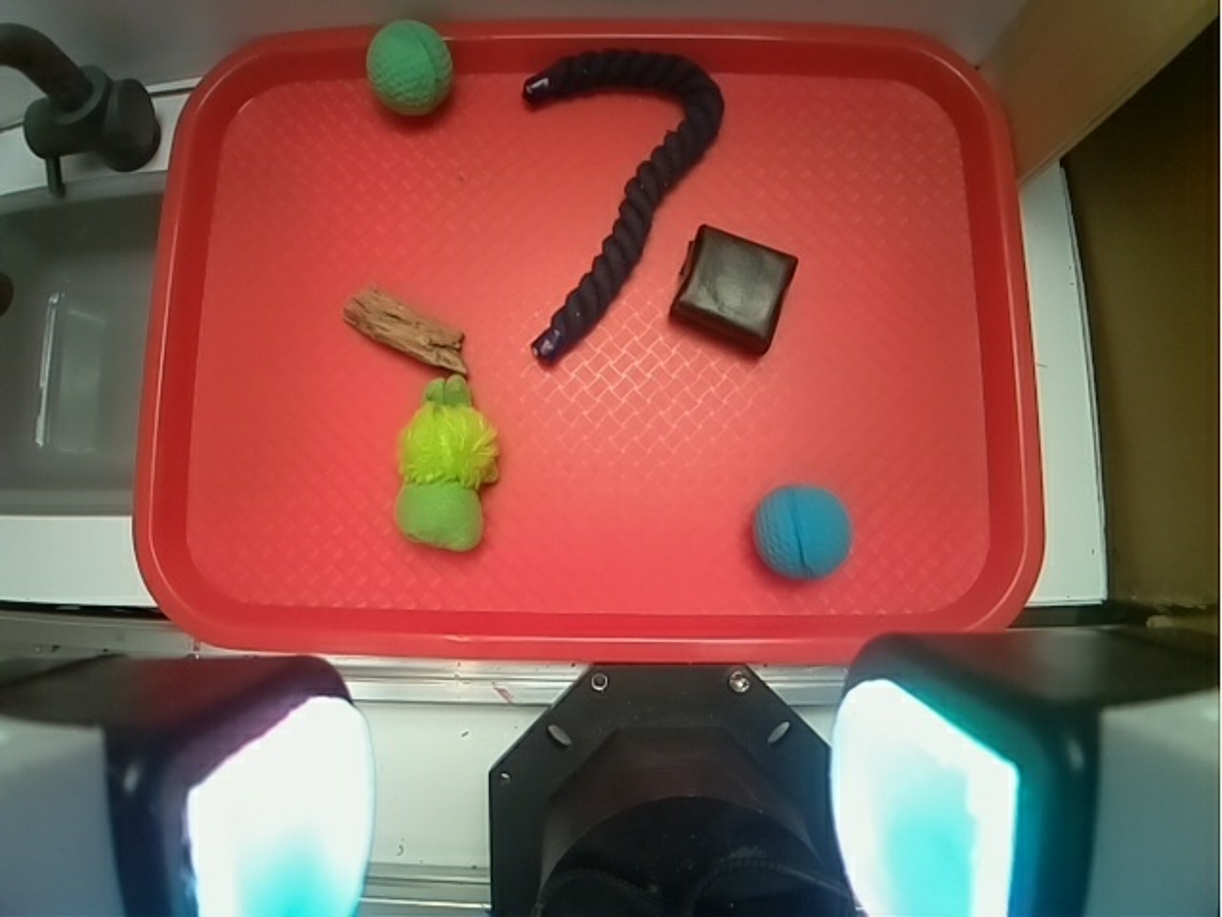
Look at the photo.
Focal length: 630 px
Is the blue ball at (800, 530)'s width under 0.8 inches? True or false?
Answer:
false
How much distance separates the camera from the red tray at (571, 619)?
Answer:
I'd estimate 10.7 inches.
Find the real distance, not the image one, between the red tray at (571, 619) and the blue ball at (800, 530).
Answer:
About 4.1 inches apart.
